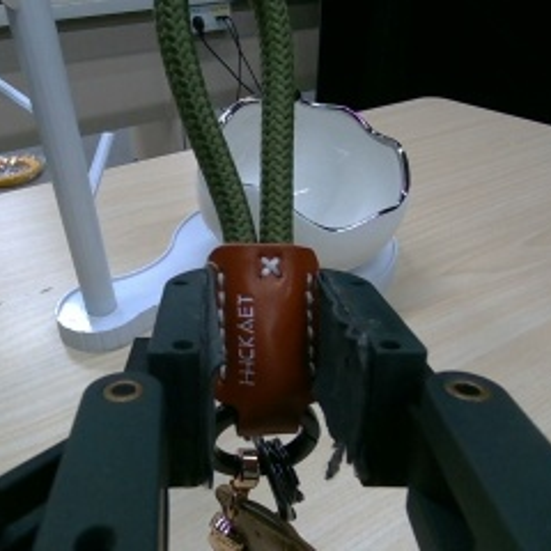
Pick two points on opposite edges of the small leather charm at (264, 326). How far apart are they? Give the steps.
Real size ≈ 3.6 cm
Edge pixels: (264, 244), (264, 435)
Apparent size = 435 − 244 = 191 px
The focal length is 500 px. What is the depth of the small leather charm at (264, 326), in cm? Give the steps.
Depth = focal length × real size / apparent size = 500 × 3.6 / 191 = 9.4 cm
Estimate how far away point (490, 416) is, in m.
0.062
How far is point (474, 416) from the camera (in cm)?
6.2
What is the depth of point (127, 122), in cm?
161.5
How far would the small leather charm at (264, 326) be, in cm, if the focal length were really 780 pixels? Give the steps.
Depth = focal length × real size / apparent size = 780 × 3.6 / 191 = 14.7 cm
